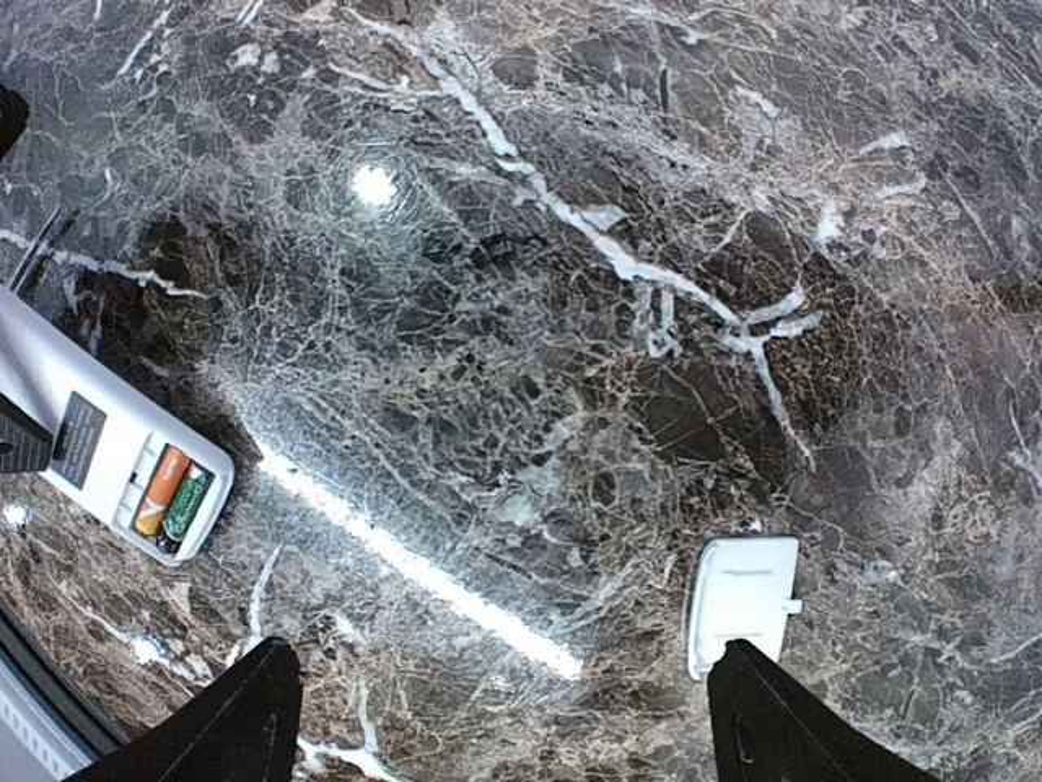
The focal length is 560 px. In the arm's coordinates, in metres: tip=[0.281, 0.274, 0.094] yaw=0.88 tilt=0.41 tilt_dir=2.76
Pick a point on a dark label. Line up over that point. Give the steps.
Dark label: pixel (85, 422)
Spot straight below the gripper: (541, 540)
Offset right in the image ≈ -0.158 m
Offset up in the image ≈ 0.038 m
Image right, in the arm's axes = (cos(yaw), sin(yaw)) = (cos(0.88), sin(0.88)) = (0.637, 0.771)
Image up, in the arm's axes = (-sin(yaw), cos(yaw)) = (-0.771, 0.637)
Move = offset right × image right + offset up × image up = -0.158 × (0.637, 0.771) + 0.038 × (-0.771, 0.637) = (-0.130, -0.098) m
Goal = tip + move = (0.281, 0.274) + (-0.130, -0.098) = (0.151, 0.176) m
Distance to move = √((-0.130)² + (-0.098)²) = 0.163 m
Lined up before the move (within 0.02 m)? 0.163 ≥ 0.02, so no
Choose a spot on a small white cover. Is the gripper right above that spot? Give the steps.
Small white cover: pixel (746, 574)
Spot straight below the gripper: (541, 540)
Offset right in the image ≈ 0.068 m
Offset up in the image ≈ -0.011 m
Image right, in the arm's axes = (cos(yaw), sin(yaw)) = (cos(0.88), sin(0.88)) = (0.637, 0.771)
Image up, in the arm's axes = (-sin(yaw), cos(yaw)) = (-0.771, 0.637)
Move = offset right × image right + offset up × image up = 0.068 × (0.637, 0.771) + (-0.011) × (-0.771, 0.637) = (0.052, 0.045) m
Goal = tip + move = (0.281, 0.274) + (0.052, 0.045) = (0.333, 0.319) m
Distance to move = √(0.052² + 0.045²) = 0.069 m
Lined up (within 0.02 m)? 0.069 ≥ 0.02, so no
